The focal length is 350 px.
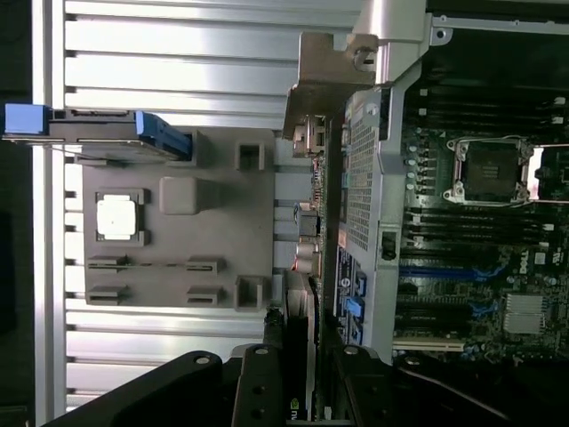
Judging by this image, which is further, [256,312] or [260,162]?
[256,312]

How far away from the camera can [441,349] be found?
389 mm

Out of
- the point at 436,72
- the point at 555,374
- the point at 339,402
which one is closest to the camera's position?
the point at 339,402

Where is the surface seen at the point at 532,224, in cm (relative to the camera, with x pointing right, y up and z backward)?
(27.8, -0.8, -38.7)

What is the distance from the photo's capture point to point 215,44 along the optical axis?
394 mm

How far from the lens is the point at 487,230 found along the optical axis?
0.389 m

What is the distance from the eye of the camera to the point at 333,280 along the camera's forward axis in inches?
15.56

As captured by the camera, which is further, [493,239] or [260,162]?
[493,239]

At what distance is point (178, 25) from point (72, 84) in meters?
0.139

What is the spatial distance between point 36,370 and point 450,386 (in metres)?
0.500

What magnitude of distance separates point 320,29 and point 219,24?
0.376 ft

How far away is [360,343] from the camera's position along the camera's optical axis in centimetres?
26.4

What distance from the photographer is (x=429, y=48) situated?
0.237m

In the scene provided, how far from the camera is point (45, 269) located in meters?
0.409

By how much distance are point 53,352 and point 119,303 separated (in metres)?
0.120

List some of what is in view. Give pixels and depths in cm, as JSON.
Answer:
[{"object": "gpu", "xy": [313, 223], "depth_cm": 14.4}]

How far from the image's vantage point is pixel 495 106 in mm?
379

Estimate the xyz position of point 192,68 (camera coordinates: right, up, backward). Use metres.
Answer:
(-0.104, 0.169, -0.396)
